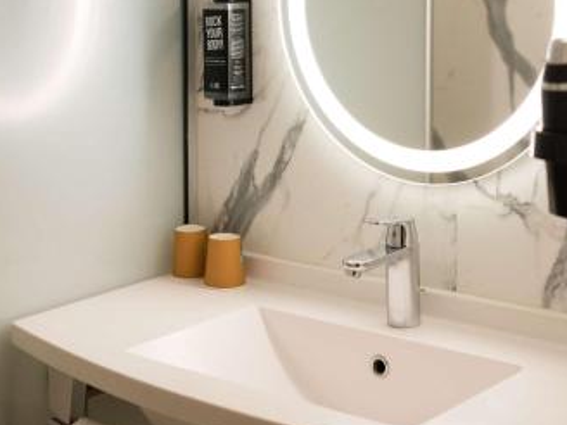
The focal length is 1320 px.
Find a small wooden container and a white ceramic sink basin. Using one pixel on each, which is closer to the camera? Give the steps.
Small wooden container: pixel (223, 261), depth ≈ 193.6 cm
White ceramic sink basin: pixel (331, 365), depth ≈ 175.0 cm
Comparison: 175.0 < 193.6
Closer to the camera: white ceramic sink basin
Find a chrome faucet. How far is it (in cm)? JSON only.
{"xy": [396, 266], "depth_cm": 172.5}
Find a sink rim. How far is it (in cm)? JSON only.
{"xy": [293, 377], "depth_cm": 177.5}
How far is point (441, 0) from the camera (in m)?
1.775
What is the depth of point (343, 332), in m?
1.744
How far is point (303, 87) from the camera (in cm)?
190.4
